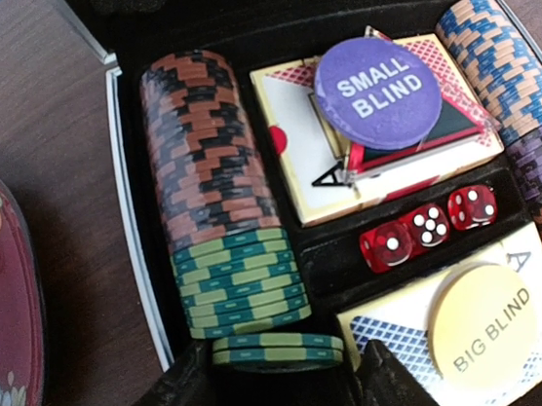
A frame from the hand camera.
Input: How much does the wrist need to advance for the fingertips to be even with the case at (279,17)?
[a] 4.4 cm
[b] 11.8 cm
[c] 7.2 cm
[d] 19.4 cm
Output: [c]
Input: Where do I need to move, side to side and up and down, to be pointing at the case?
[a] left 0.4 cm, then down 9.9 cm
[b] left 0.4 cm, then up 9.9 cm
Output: [b]
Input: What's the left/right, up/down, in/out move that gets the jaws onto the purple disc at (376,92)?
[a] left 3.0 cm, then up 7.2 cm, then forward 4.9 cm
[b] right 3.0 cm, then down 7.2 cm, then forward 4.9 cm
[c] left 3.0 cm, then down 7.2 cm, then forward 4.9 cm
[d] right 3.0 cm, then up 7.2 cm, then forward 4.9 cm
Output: [d]
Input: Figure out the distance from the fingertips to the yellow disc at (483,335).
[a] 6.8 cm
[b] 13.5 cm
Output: [a]
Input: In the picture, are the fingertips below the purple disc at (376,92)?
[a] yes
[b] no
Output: [a]
